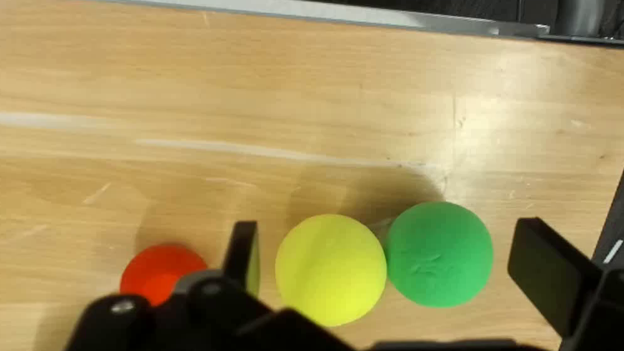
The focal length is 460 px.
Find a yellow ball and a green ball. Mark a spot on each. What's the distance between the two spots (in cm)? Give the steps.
Yellow ball: pixel (331, 270), depth: about 23.4 cm
Green ball: pixel (440, 255), depth: about 23.8 cm
Gap across the image: about 5.7 cm
Depth gap = 23.8 - 23.4 = 0.4 cm
Straight-line distance = sqrt(gap across the image^2 + depth gap^2) = sqrt(5.7^2 + 0.4^2) = 5.7 cm
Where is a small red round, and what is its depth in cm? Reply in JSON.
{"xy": [161, 270], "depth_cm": 23.4}
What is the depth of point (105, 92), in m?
0.23
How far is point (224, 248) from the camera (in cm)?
26.9
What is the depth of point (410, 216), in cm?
25.2
